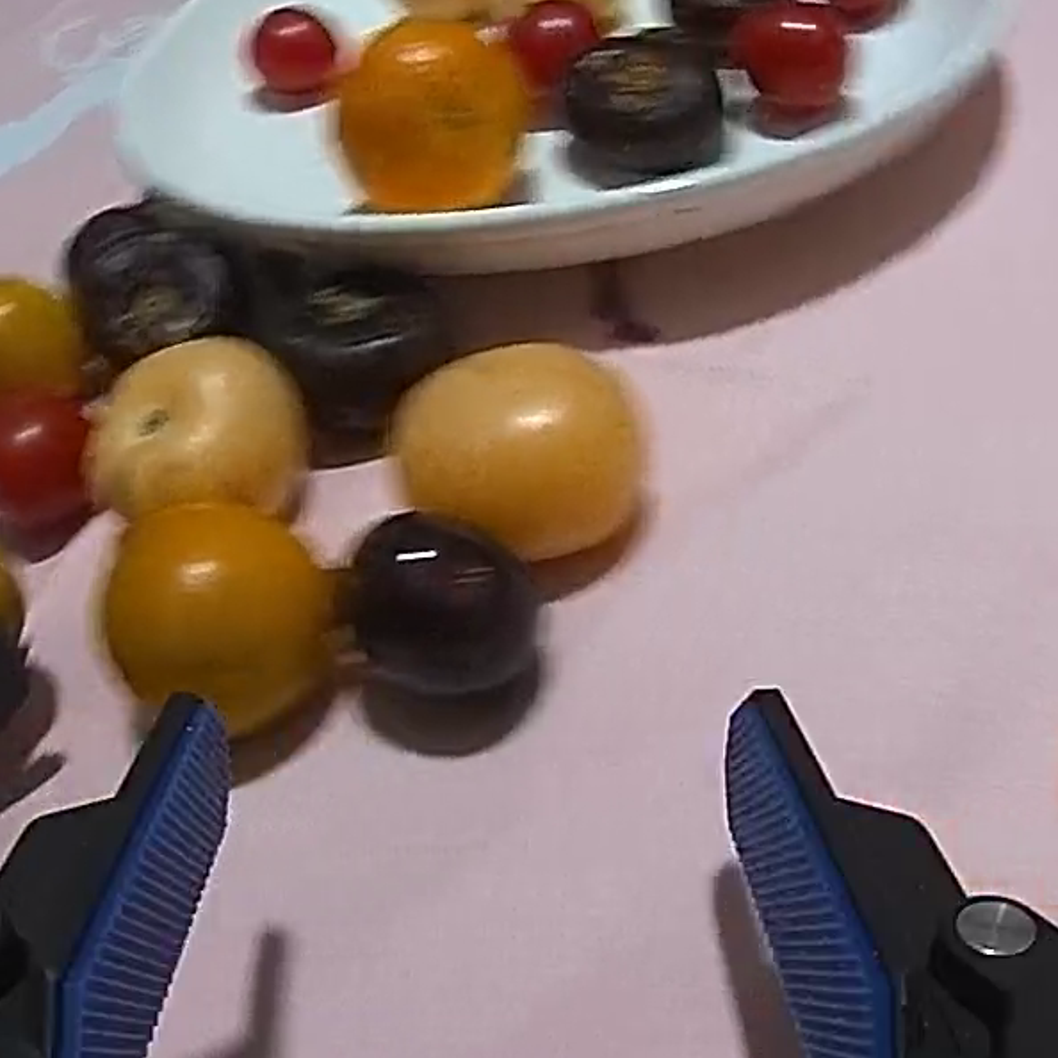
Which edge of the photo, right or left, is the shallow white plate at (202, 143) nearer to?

left

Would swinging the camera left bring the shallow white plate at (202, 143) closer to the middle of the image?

yes

